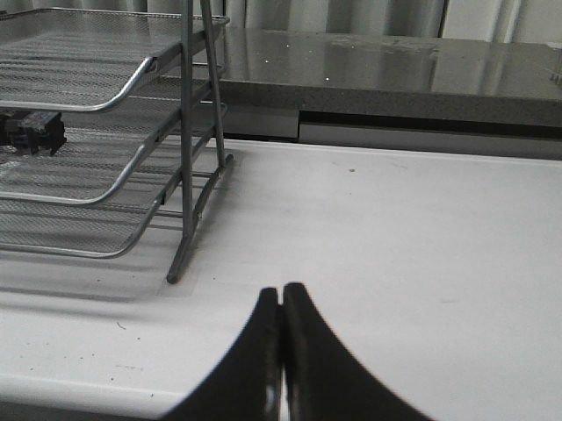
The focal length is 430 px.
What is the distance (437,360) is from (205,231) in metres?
0.257

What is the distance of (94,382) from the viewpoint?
298 mm

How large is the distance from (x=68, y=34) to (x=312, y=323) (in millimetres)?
598

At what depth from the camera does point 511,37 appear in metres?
1.037

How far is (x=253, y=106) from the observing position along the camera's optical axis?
2.201 feet

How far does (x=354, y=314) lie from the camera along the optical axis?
0.363m

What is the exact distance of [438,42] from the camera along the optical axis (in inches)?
40.61

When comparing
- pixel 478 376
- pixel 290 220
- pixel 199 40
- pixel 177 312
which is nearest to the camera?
pixel 478 376

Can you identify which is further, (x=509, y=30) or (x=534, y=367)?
(x=509, y=30)

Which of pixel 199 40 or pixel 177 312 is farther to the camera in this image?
pixel 199 40

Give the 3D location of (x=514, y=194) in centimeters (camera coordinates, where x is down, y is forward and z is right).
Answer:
(-0.8, 56.6, 30.6)

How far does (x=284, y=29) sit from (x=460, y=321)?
956 mm

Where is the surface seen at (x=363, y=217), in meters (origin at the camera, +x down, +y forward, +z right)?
(0.019, 0.502, 0.098)

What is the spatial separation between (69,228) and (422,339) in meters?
0.356

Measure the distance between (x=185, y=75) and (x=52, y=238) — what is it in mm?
211

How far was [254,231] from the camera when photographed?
46.9 cm

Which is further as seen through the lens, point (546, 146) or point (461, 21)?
point (461, 21)

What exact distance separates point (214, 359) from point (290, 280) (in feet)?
0.354

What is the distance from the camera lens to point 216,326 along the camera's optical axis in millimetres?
346

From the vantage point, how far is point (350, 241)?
45.7 centimetres

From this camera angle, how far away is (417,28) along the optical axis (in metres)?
1.083

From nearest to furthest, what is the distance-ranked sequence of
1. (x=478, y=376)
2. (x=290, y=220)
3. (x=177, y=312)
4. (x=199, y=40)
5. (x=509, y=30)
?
(x=478, y=376), (x=177, y=312), (x=199, y=40), (x=290, y=220), (x=509, y=30)

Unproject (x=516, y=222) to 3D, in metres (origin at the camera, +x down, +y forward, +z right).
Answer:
(0.025, 0.504, 0.276)
